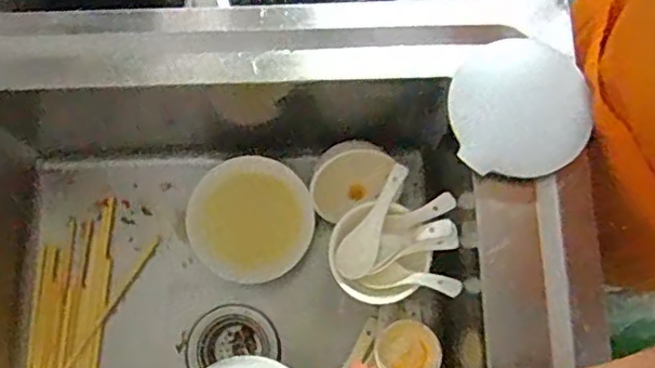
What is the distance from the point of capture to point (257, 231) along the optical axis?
77.4 centimetres

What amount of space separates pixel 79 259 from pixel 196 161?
183 mm

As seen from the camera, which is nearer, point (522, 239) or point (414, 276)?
point (522, 239)

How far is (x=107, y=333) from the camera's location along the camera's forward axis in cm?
76.4

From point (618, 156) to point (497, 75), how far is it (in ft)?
0.408

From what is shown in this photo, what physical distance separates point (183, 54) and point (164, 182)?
0.858 ft

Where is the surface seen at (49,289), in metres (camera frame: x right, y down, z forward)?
(-0.334, 0.126, 0.777)

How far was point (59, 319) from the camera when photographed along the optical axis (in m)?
0.767

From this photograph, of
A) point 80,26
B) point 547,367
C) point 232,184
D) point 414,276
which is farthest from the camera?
point 232,184

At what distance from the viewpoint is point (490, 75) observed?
0.577 m

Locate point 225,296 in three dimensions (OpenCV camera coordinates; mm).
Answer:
(-126, 138, 798)

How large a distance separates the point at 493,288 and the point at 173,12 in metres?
0.380

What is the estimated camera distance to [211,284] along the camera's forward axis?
2.620 ft

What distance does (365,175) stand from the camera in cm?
79.2

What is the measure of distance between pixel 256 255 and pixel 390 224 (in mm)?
171

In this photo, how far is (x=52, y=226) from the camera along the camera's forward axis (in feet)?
2.604

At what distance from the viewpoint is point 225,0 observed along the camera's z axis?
1.004m

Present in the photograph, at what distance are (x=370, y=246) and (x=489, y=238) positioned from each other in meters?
0.178

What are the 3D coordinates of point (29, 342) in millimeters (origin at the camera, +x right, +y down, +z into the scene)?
(-349, 185, 759)

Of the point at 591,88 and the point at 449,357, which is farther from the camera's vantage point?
the point at 449,357

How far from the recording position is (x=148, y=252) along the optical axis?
0.795 metres

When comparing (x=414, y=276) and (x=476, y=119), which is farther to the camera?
(x=414, y=276)

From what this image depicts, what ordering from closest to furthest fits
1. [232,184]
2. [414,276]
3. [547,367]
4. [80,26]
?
[547,367]
[80,26]
[414,276]
[232,184]
